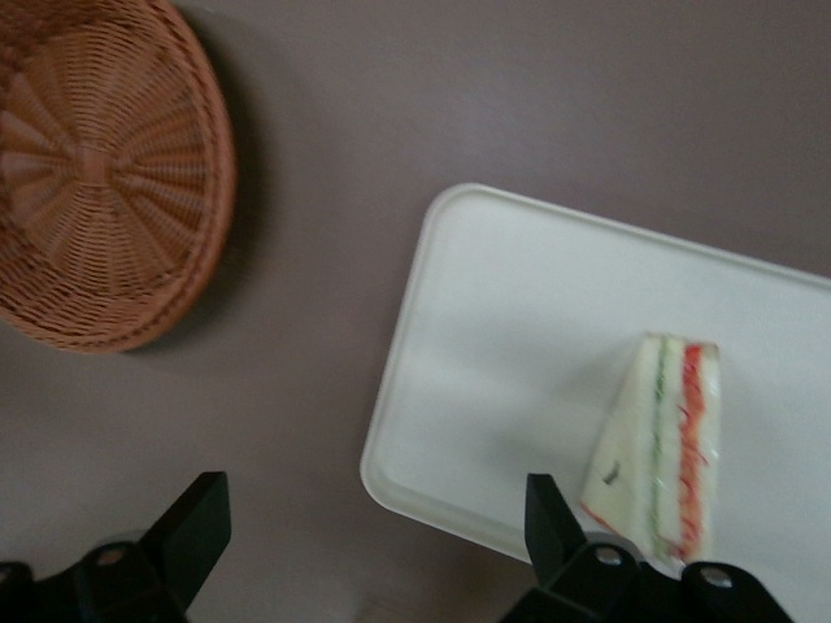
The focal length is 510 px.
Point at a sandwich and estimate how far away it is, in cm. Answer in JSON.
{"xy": [656, 448], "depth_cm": 31.5}
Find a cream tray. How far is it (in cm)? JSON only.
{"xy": [520, 326], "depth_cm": 37.0}
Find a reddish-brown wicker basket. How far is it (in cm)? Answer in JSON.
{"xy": [91, 170], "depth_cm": 41.9}
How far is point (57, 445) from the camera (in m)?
0.495
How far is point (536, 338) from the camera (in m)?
0.369
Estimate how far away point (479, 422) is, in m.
0.390
